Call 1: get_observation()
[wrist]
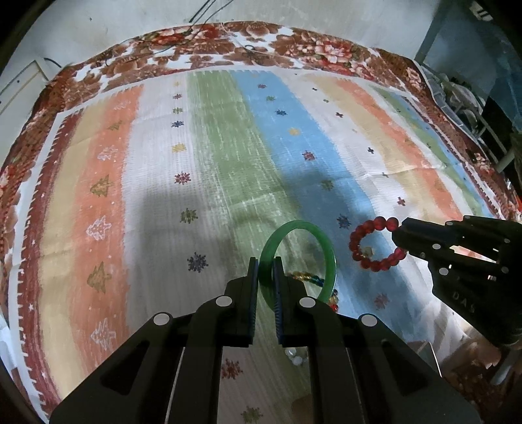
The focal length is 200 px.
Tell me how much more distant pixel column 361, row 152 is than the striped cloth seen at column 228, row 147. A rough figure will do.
5cm
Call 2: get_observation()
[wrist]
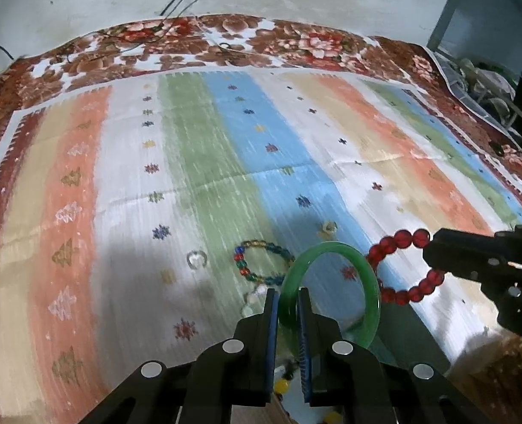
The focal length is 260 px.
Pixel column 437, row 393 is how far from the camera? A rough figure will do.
4cm
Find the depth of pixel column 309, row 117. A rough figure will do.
51cm
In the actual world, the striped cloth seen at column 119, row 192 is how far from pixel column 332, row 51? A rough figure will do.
89cm
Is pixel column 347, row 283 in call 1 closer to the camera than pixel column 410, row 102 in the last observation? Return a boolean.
True
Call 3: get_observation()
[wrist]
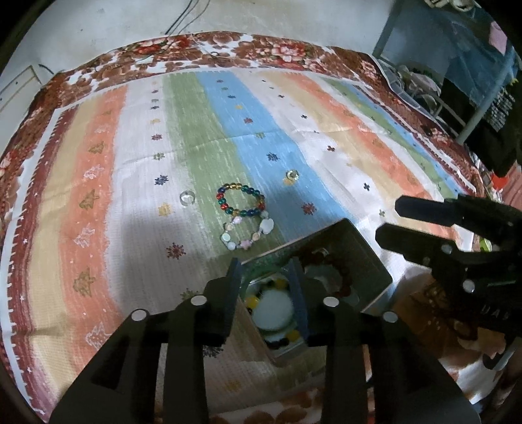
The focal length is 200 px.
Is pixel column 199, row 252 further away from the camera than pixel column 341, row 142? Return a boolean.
False
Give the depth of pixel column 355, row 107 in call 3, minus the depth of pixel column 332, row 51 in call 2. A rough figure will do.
-25cm
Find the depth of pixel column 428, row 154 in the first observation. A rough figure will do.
40cm
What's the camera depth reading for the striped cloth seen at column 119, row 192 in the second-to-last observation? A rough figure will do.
32cm
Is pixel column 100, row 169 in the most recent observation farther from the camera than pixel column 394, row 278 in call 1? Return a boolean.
True
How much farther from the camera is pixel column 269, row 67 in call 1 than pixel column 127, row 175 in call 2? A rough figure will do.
12cm
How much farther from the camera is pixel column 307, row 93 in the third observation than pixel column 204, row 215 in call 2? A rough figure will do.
23cm
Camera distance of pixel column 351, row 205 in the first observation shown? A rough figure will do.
27cm
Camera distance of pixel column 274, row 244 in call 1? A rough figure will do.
13cm
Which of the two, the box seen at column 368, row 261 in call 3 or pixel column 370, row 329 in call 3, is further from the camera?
The box seen at column 368, row 261 in call 3
